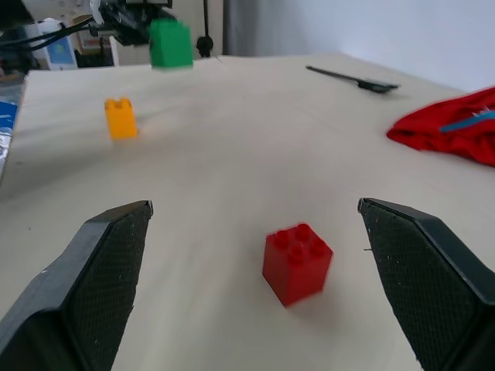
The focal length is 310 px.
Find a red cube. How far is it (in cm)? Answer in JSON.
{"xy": [298, 263], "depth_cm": 17.2}
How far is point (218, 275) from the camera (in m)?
0.209
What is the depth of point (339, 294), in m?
0.197
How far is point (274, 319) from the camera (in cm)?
18.2
